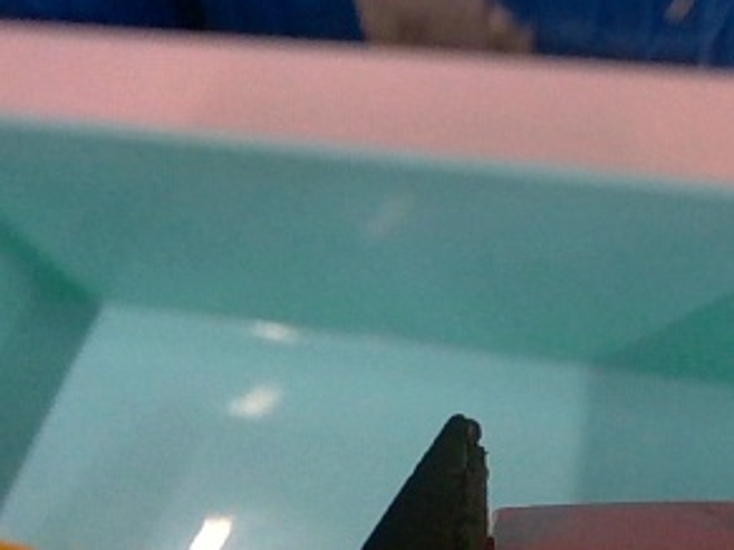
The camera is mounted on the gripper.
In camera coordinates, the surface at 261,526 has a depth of 13.5 in.
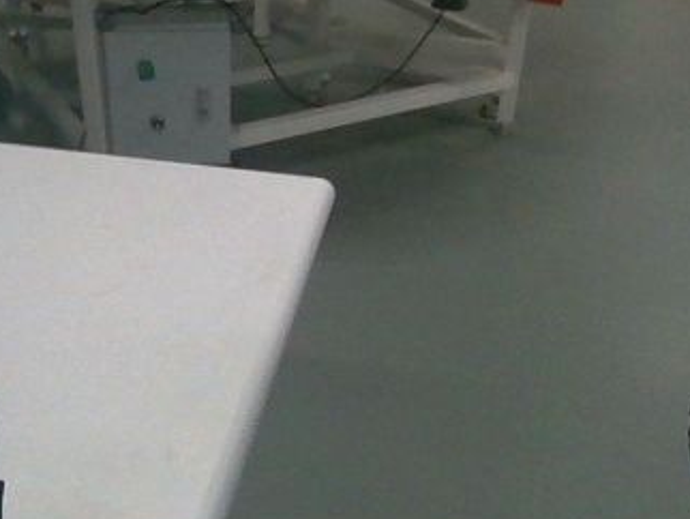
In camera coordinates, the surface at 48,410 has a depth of 17.6 in.
